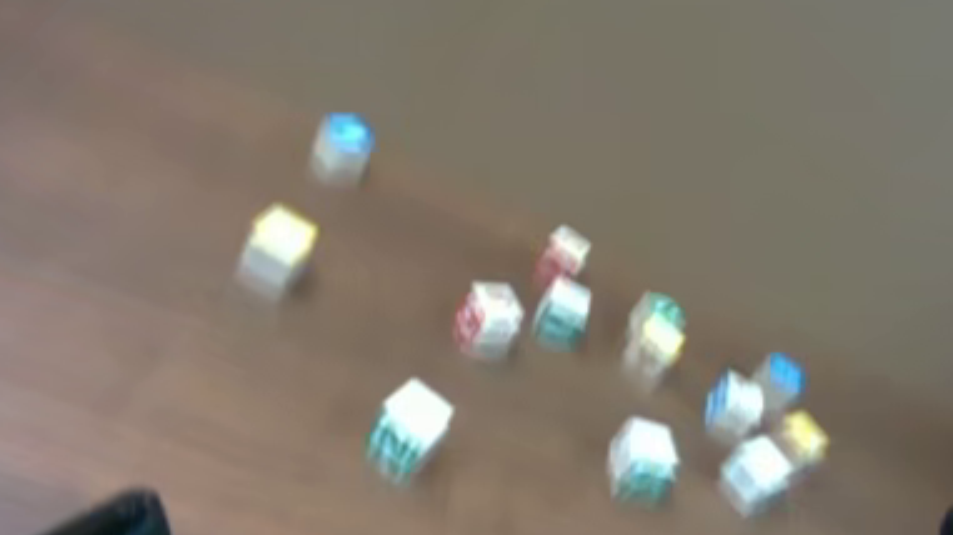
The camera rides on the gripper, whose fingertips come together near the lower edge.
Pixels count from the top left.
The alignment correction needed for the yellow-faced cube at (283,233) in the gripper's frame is 0.170 m left and 0.131 m down.
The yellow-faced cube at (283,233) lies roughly 0.417 m from the fingertips.
